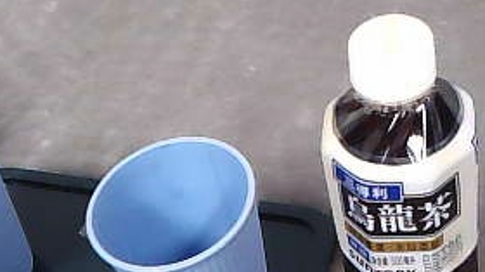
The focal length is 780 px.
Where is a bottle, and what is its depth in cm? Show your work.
Pixel: (399, 146)
Endpoints: (330, 203), (476, 200)
Size in pixels = √((476 − 330)² + (203 − 200)²) = 146 px
Real size ≈ 5.7 cm
Distance = focal length × real size / size in pixels = 780 × 5.7 / 146 = 30.5 cm
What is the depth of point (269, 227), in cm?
48.3
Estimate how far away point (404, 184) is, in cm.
28.4
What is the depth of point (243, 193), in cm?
38.6
